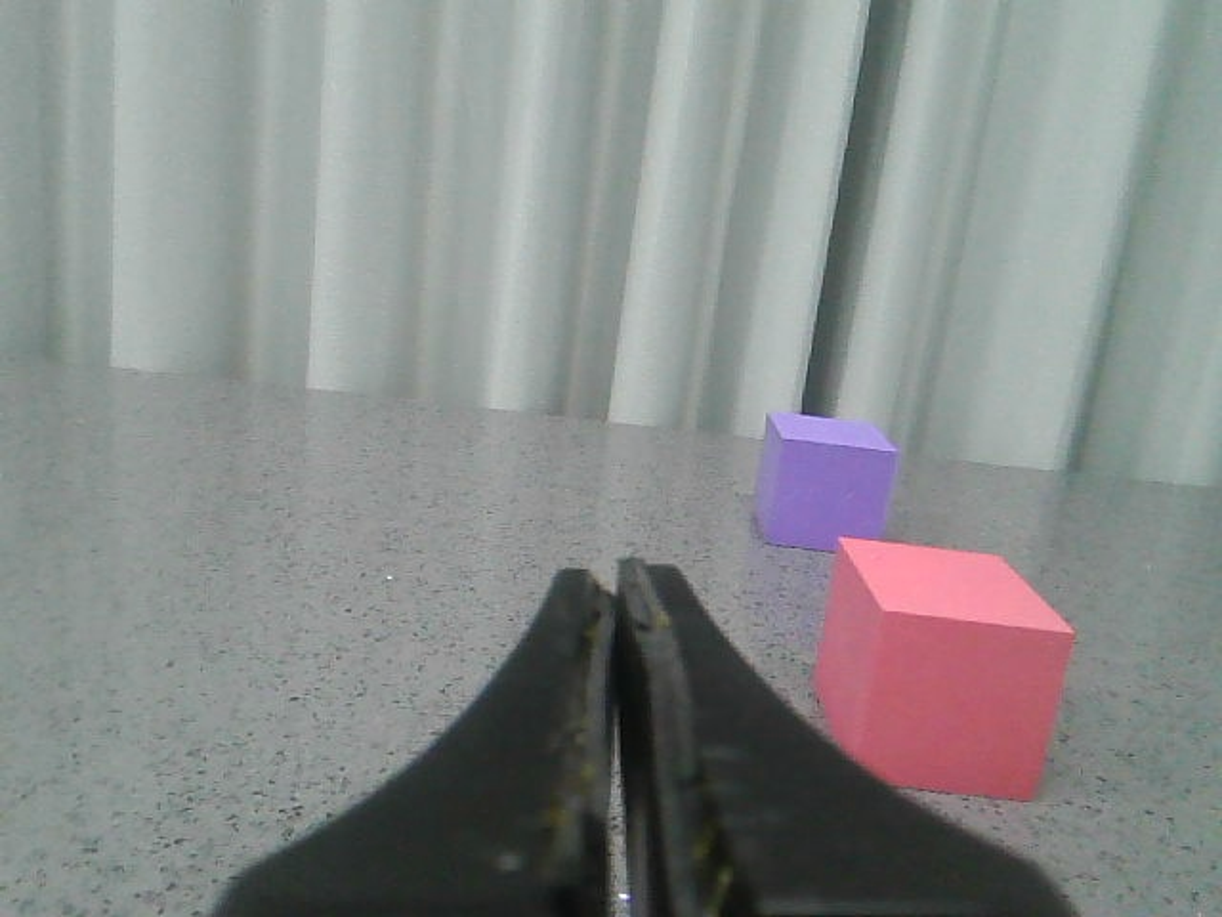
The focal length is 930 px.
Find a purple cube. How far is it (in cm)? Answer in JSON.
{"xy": [823, 482], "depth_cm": 49.3}
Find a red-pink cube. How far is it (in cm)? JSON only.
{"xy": [940, 665], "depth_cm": 29.5}
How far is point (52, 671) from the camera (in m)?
0.31
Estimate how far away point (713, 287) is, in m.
0.72
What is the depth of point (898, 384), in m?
0.73
